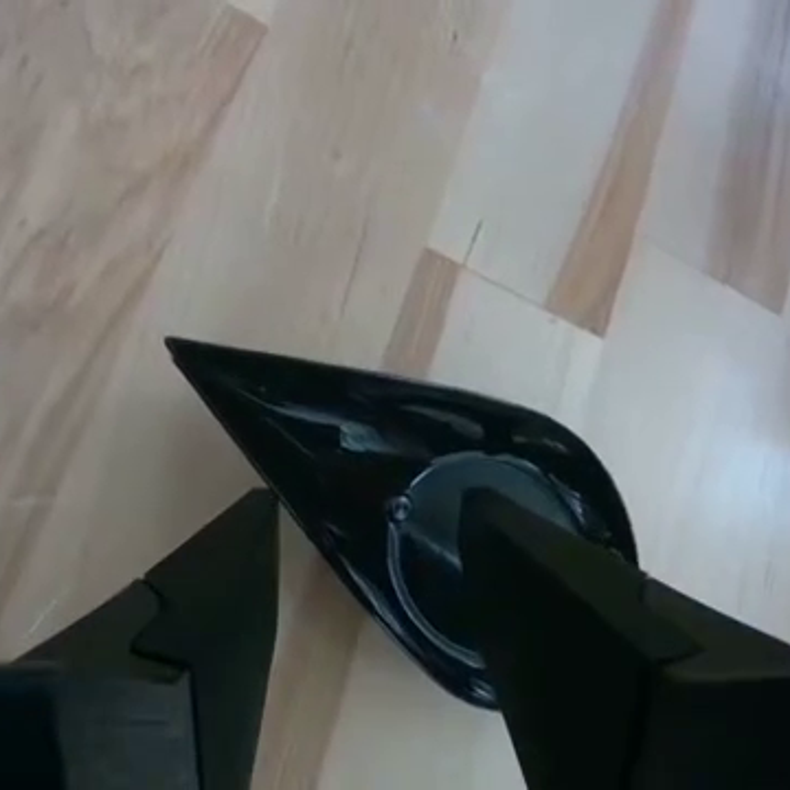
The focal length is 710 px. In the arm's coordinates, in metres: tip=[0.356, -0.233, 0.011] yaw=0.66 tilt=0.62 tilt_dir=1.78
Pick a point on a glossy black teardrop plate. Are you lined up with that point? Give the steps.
Glossy black teardrop plate: pixel (371, 446)
Going straight down, the gripper lands at: (375, 525)
Error right in the image ~ -0.001 m
Error up in the image ~ 0.012 m
Image right, in the arm's axes = (cos(yaw), sin(yaw)) = (cos(0.66), sin(0.66)) = (0.790, 0.613)
Image up, in the arm's axes = (-sin(yaw), cos(yaw)) = (-0.613, 0.790)
Move = error right * image right + error up * image up = -0.001 * (0.790, 0.613) + 0.012 * (-0.613, 0.790) = (-0.008, 0.009) m
Target = tip + move = (0.356, -0.233) + (-0.008, 0.009) = (0.348, -0.224) m
Length of the move = sqrt((-0.008)**2 + 0.009**2) = 0.012 m
Lined up (within 0.02 m)? 0.012 < 0.02, so yes
